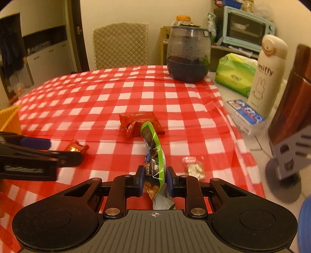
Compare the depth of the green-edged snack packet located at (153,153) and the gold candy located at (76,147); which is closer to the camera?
the green-edged snack packet
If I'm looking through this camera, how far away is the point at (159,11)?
87.5 cm
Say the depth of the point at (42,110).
31.1 cm
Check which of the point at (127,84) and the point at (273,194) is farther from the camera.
the point at (127,84)
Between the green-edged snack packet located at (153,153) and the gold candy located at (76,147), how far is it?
12.2 cm
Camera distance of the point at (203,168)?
18.0 cm
